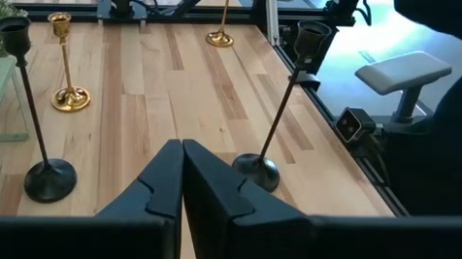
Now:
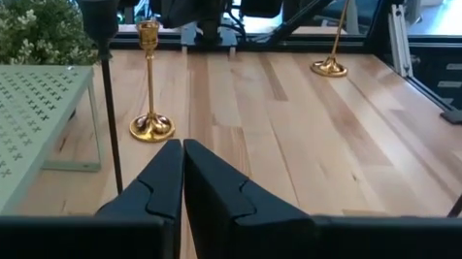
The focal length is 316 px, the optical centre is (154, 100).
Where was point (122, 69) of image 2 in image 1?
[43, 43]
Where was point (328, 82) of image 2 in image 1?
[217, 52]
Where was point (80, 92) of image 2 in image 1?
[5, 82]
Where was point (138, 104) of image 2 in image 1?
[59, 78]
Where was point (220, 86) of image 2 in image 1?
[130, 58]
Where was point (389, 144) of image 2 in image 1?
[250, 102]
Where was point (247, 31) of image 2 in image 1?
[157, 2]
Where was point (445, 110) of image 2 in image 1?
[292, 72]
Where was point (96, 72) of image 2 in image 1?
hidden
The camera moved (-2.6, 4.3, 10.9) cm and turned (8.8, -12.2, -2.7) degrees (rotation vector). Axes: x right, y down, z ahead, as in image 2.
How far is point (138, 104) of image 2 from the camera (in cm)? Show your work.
Match in image 1: (59, 78)
Lens distortion: small
Without the rotation = (59, 78) rotated by (-8.8, 12.2, 2.7) degrees = (129, 124)
Shift in y = 124 − 104 = 20 px
Pixels from centre = 124 − 100 = 24 px
Depth = (focal length × move down − pixels from centre × move ahead) / shift = (316 × 4.3 − 24 × 10.9) / 20 = (1358.8 − 261.6) / 20 = 1097.2 / 20 = 54.9 cm
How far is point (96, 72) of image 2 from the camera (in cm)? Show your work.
Match in image 1: hidden, so can't triangulate
Depth by eye ≈ 67.7 cm
